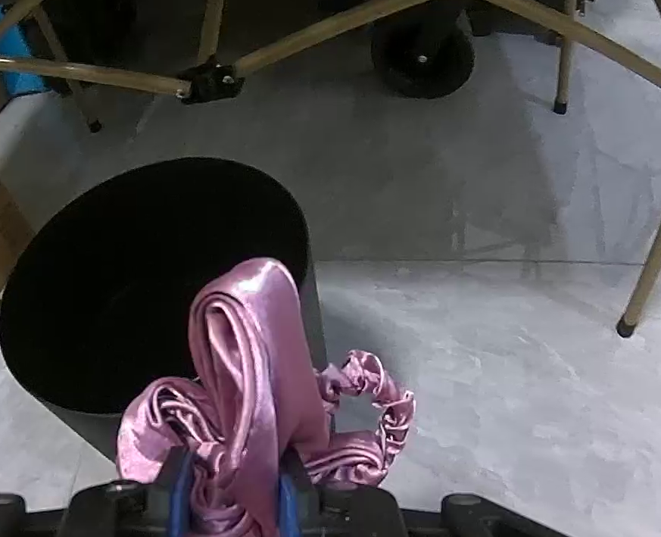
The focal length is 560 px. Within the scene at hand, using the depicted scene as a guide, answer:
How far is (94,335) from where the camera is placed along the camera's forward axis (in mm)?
451

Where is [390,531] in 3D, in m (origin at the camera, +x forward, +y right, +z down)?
(0.079, 0.010, 0.039)

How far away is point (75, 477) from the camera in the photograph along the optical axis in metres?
0.541

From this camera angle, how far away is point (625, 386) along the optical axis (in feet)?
1.806

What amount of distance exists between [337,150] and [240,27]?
527 mm

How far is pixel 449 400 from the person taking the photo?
22.30 inches

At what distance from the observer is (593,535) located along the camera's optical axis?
454 millimetres

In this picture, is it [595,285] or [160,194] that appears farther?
[595,285]

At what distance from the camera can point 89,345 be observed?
44.5 cm

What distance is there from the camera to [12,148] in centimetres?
100.1

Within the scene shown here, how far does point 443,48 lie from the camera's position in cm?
82.7

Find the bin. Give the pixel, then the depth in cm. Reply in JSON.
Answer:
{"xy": [79, 273], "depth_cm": 42.5}

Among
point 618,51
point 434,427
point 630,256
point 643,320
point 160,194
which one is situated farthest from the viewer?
point 630,256

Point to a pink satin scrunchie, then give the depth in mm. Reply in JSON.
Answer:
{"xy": [254, 379], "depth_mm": 123}

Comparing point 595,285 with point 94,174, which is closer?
point 595,285

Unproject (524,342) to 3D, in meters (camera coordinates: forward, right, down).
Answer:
(0.600, 0.218, 0.077)

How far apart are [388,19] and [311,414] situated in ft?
2.687

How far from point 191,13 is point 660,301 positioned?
3.877ft

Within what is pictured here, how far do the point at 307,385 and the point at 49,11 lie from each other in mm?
921
